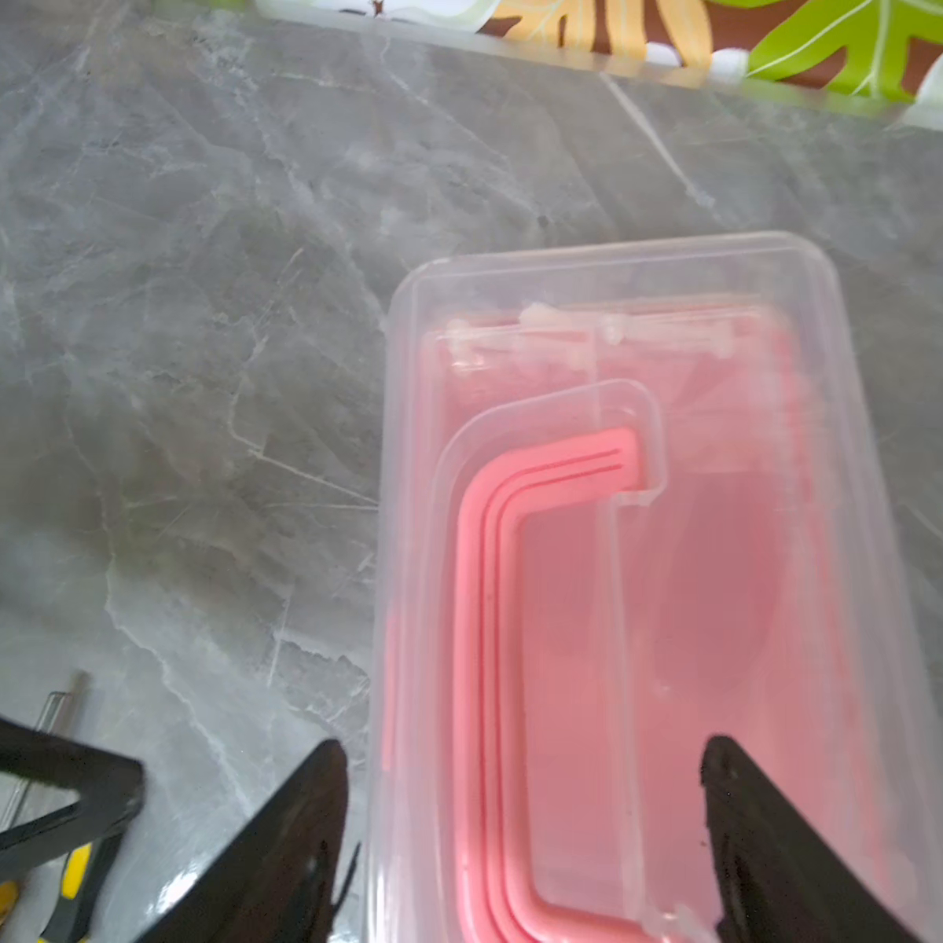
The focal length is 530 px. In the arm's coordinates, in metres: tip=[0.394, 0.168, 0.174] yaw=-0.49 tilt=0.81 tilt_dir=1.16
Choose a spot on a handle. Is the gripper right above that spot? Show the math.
Handle: at (78, 889)
Going straight down, the gripper lands at: (545, 709)
Offset right in the picture ~ -0.206 m
Offset up in the picture ~ -0.068 m
Picture right, in the arm's axes = (cos(yaw), sin(yaw)) = (cos(-0.49), sin(-0.49)) = (0.882, -0.471)
Picture up, in the arm's axes = (-sin(yaw), cos(yaw)) = (0.471, 0.882)
Move = offset right * picture right + offset up * picture up = -0.206 * (0.882, -0.471) + (-0.068) * (0.471, 0.882) = (-0.214, 0.037) m
New position = tip + move = (0.394, 0.168) + (-0.214, 0.037) = (0.180, 0.205) m
Length of the move = sqrt((-0.214)**2 + 0.037**2) = 0.217 m
Lined up (within 0.02 m)? 0.217 >= 0.02, so no
